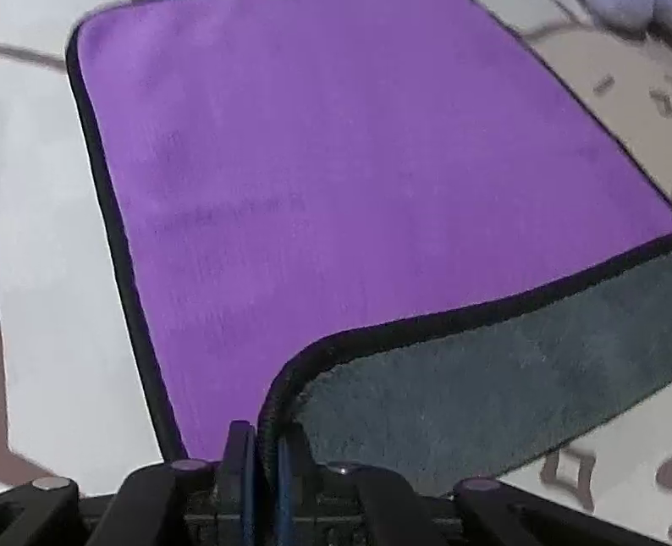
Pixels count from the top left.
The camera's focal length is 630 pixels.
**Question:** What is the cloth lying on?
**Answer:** It is lying on a pale surface with white and beige areas and brownish printed shapes.

**Question:** Measure how far the towel at pixel (x=355, y=147) and the point at (x=249, y=106) are from each other. Report lengths in cm.
**Answer:** 5.6

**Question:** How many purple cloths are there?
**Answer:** There is one purple cloth.

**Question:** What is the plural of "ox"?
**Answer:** Oxen

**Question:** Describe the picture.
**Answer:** A black gripper holds the edge of a purple cloth with black trim, folded over to show its grey underside, on a pale printed surface.

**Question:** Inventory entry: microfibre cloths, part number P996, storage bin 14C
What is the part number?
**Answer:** P996

